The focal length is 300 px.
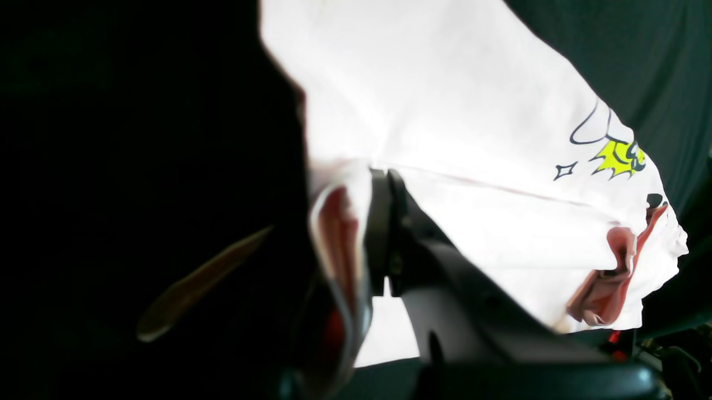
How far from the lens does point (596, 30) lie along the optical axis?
0.207m

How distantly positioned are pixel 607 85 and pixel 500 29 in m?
0.163

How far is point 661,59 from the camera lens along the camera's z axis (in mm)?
274

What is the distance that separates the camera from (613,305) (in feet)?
0.922

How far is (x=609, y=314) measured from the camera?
282 mm

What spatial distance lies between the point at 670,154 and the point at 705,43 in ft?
0.416

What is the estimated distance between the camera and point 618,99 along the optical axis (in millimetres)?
257

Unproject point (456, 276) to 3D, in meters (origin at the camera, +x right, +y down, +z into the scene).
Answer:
(0.022, 0.017, 0.069)

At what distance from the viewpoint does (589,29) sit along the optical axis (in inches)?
7.99

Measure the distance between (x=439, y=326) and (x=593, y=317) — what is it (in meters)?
0.304

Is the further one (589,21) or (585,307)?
(585,307)

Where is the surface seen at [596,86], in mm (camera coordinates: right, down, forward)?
(181, -90, 231)

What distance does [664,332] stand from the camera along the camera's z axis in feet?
1.751

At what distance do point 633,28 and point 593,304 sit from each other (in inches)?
9.42

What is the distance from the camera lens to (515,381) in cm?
4.0

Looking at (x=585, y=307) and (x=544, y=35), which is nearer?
(x=544, y=35)

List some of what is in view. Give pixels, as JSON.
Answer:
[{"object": "T-shirt", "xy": [445, 110]}]

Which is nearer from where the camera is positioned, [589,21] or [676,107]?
[589,21]
